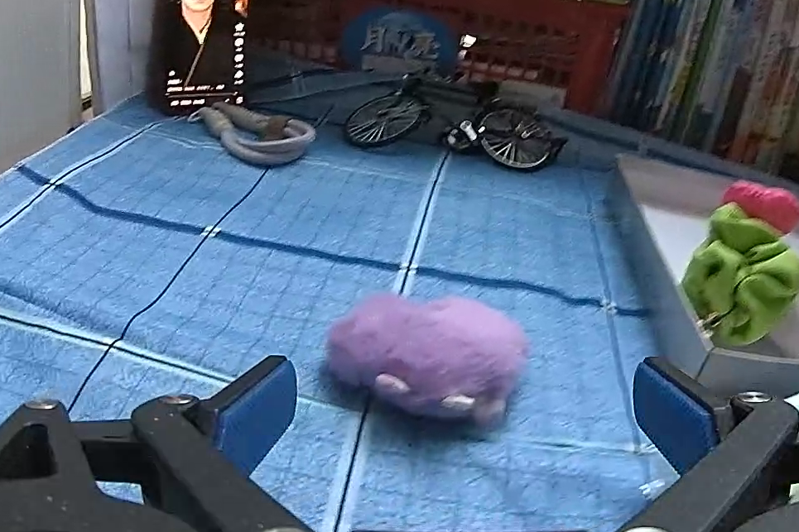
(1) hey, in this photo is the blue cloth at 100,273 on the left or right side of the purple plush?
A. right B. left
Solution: B
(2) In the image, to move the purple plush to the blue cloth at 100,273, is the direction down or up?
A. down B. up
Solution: B
